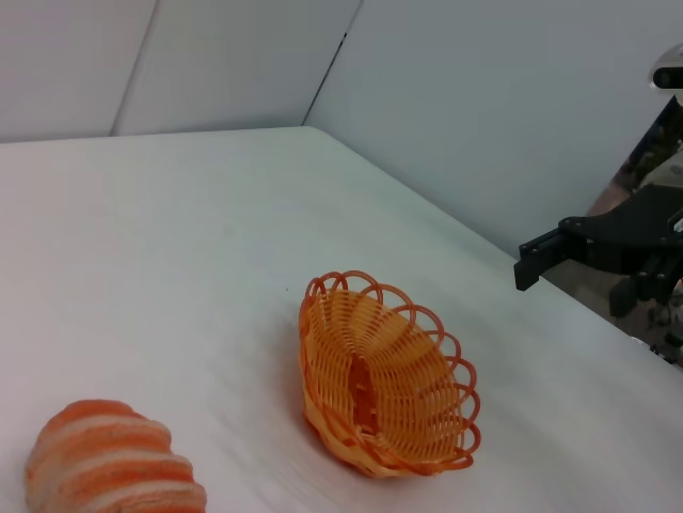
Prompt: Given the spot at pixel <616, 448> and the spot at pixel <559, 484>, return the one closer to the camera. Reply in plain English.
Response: Checking the spot at pixel <616, 448> against the spot at pixel <559, 484>, the one with less depth is the spot at pixel <559, 484>.

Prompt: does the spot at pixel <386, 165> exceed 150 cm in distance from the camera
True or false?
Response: false

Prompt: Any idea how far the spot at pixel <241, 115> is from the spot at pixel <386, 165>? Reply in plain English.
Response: A string stretched from the spot at pixel <241, 115> to the spot at pixel <386, 165> would measure 22.0 cm.

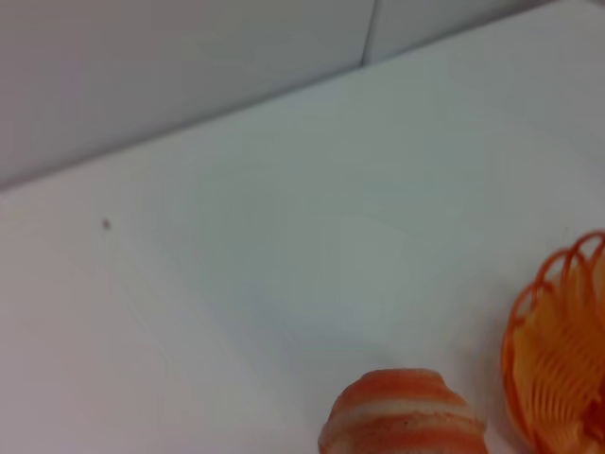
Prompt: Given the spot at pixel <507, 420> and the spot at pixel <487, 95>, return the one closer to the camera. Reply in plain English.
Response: Checking the spot at pixel <507, 420> against the spot at pixel <487, 95>, the one with less depth is the spot at pixel <507, 420>.

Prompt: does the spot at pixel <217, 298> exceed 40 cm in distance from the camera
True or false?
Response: false

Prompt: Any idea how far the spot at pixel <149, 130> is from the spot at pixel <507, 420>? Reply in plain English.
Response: A string stretched from the spot at pixel <149, 130> to the spot at pixel <507, 420> would measure 27.8 cm.

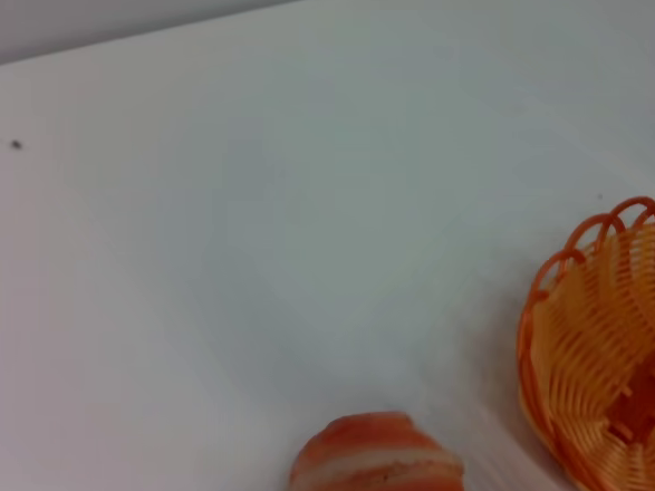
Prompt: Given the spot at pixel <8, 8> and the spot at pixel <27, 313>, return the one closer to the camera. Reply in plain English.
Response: Checking the spot at pixel <8, 8> against the spot at pixel <27, 313>, the one with less depth is the spot at pixel <27, 313>.

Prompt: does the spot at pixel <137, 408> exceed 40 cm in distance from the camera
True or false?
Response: false

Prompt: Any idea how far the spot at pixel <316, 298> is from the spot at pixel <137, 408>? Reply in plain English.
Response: A string stretched from the spot at pixel <316, 298> to the spot at pixel <137, 408> would measure 8.4 cm.

